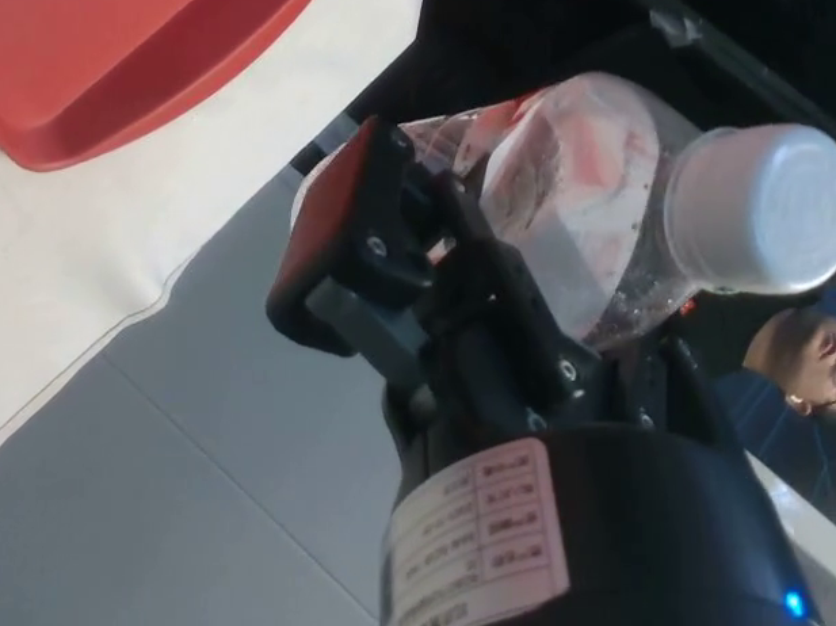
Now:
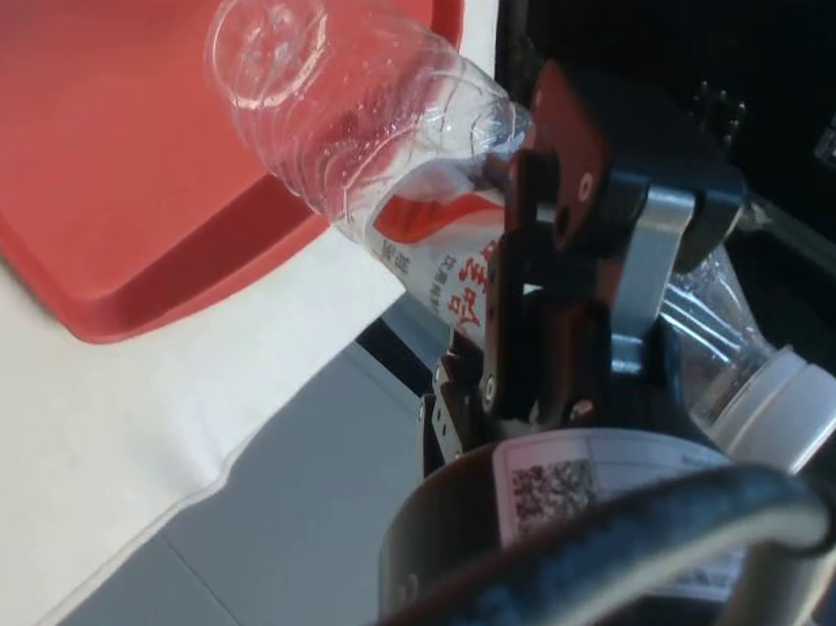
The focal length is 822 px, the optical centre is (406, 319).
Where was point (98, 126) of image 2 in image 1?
out of view
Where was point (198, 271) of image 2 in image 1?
[133, 98]
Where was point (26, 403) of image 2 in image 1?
out of view
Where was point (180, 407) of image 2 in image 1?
[121, 231]
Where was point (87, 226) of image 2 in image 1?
[20, 54]
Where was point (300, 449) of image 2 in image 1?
[236, 269]
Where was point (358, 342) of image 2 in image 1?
[291, 164]
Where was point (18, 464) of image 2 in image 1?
out of view
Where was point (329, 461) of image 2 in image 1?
[266, 281]
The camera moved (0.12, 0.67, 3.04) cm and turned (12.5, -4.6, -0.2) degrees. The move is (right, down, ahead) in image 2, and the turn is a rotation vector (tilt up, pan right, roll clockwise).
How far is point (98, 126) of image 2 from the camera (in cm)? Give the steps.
In image 1: out of view, so can't triangulate
Depth by eye ≈ 32.4 cm
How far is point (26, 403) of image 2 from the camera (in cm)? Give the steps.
In image 1: out of view, so can't triangulate
Depth by eye ≈ 39.6 cm
